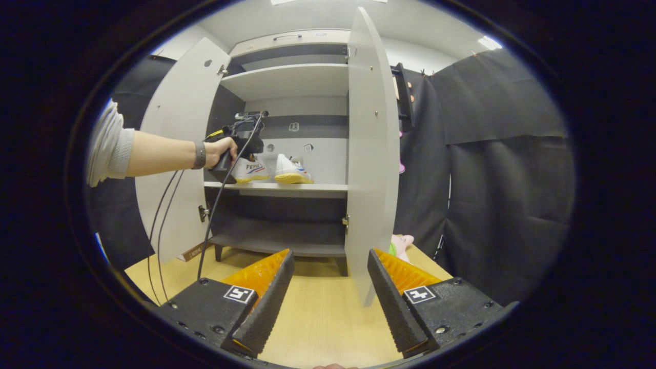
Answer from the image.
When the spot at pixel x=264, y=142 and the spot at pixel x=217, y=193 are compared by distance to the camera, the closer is the spot at pixel x=217, y=193.
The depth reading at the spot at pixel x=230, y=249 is 0.543 m.
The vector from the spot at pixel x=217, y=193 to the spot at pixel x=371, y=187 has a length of 0.538 m.
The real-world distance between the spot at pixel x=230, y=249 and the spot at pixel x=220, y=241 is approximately 0.179 m.
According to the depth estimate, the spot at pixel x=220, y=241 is 0.407 m from the camera.
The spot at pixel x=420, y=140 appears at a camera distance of 0.937 m.
